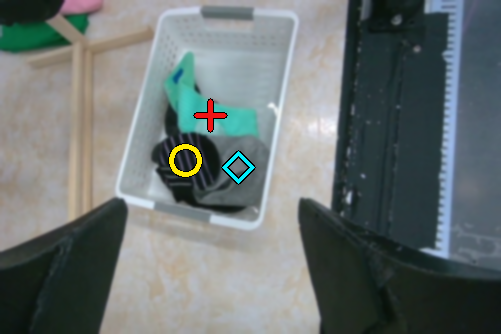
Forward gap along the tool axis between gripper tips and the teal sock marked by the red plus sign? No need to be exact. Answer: Approx. 26 cm.
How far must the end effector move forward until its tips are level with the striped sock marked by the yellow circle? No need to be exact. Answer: The striped sock marked by the yellow circle: 19 cm.
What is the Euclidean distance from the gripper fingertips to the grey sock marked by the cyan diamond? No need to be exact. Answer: 24 cm from the fingertips.
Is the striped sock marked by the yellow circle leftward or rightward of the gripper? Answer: It's left for the striped sock marked by the yellow circle.
